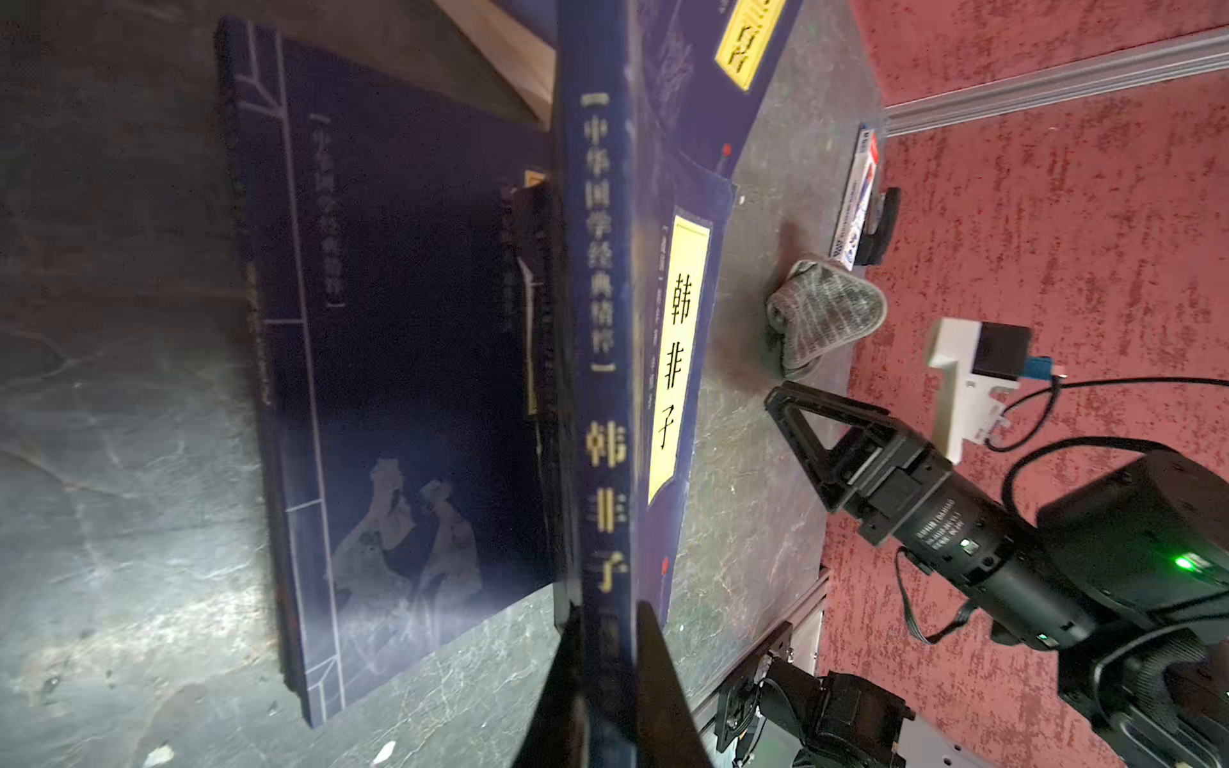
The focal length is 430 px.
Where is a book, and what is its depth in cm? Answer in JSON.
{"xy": [377, 177], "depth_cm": 12.5}
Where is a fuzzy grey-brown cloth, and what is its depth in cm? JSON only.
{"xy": [826, 308], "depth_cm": 43.6}
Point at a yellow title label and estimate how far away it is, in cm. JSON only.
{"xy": [689, 238], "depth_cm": 14.6}
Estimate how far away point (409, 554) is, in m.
0.15
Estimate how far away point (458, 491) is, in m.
0.16
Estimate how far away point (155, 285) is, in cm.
11.8
